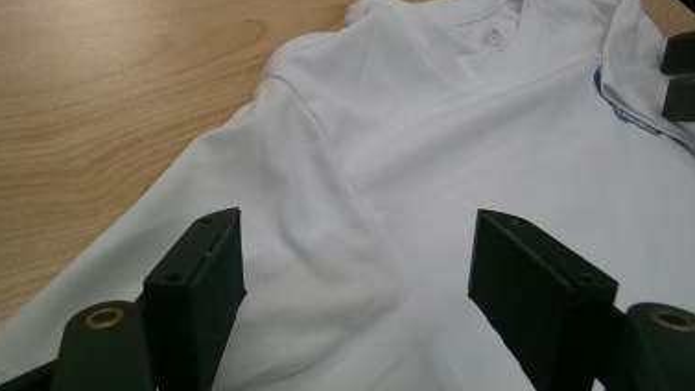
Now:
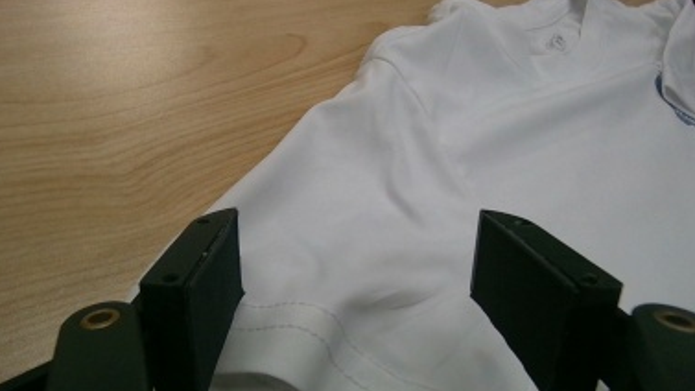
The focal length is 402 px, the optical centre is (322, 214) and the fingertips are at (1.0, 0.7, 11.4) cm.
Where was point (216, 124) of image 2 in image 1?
[174, 115]
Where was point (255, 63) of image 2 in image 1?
[213, 51]
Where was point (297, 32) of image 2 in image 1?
[257, 17]
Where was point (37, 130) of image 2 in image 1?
out of view
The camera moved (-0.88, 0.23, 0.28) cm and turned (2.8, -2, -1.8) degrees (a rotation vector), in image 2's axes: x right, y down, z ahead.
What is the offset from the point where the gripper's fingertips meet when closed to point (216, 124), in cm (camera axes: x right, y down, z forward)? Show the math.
Same point in image 1: (174, 115)
Lens distortion: small
With the camera's turn undone = (174, 115) rotated by (-2.8, 2, 1.8) degrees = (194, 132)
Parallax in x = 194 - 216 = -22 px
Pixels from centre = 194 - 322 = -128 px
Depth = (focal length * move right - pixels from centre * move ahead) / parallax = (402 * (-0.88) - (-128) * 0.28) / (-22) = (-353.76 - (-35.84)) / (-22) = -317.92 / (-22) = 14.5 cm
Right of the camera = (x - centre x) * depth / focal length = (216 - 322) * 14.5 / 402 = -3.8 cm
Down from the camera = (y - centre y) * depth / focal length = (124 - 214) * 14.5 / 402 = -3.2 cm
From the fingertips = (right, down, depth) - fingertips = (-3.8, -3.2, 14.5) - (1.0, 0.7, 11.4) = (-4.8, -3.9, 3.1) cm
Between the fingers? no
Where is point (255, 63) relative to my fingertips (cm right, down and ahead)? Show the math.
Same point in image 1: (213, 51)
Lens distortion: small
With the camera's turn undone = (213, 51) rotated by (-2.8, 2, 1.8) degrees = (234, 72)
Parallax in x = 234 - 255 = -21 px
Pixels from centre = 234 - 322 = -88 px
Depth = (focal length * move right - pixels from centre * move ahead) / parallax = (402 * (-0.88) - (-88) * 0.28) / (-21) = (-353.76 - (-24.64)) / (-21) = -329.12 / (-21) = 15.7 cm
Right of the camera = (x - centre x) * depth / focal length = (255 - 322) * 15.7 / 402 = -2.6 cm
Down from the camera = (y - centre y) * depth / focal length = (63 - 214) * 15.7 / 402 = -5.9 cm
From the fingertips = (right, down, depth) - fingertips = (-2.6, -5.9, 15.7) - (1.0, 0.7, 11.4) = (-3.6, -6.6, 4.3) cm
Between the fingers? no
